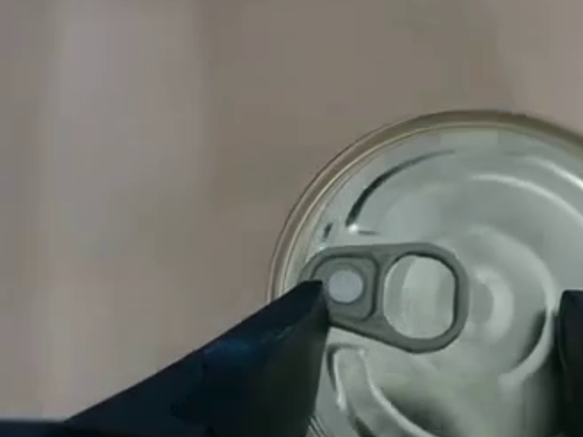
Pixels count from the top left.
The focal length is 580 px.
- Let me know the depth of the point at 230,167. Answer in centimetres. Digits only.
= 15.1
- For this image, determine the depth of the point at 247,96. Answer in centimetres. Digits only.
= 15.7
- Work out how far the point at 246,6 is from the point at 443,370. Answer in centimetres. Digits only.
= 11.6
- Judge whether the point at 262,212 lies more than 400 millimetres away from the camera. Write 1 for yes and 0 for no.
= 0
